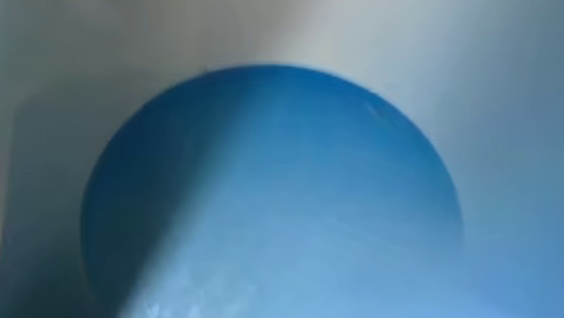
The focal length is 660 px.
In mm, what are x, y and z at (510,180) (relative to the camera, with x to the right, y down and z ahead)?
(25, 2, 71)

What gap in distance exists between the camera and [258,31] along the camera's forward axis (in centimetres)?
6.6

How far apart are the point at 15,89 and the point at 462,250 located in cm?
5.2

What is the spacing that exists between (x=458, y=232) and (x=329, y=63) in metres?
0.02

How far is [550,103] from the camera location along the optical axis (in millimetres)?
68

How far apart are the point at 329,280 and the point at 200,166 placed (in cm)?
2.0

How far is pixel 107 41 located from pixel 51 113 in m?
0.01

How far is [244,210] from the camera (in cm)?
7.3

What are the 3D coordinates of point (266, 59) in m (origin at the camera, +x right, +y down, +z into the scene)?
(-0.002, -0.010, 0.067)

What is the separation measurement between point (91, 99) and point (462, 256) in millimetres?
44

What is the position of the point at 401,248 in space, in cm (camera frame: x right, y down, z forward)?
(1.4, 1.0, 7.4)

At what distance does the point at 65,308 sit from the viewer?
78 millimetres

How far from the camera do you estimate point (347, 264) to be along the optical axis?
2.95 inches

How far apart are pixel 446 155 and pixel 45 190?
0.04 metres

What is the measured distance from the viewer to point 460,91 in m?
0.07

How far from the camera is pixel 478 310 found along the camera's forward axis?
77 millimetres

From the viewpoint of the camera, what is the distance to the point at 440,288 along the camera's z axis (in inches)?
2.98

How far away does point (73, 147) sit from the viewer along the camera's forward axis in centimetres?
7.0
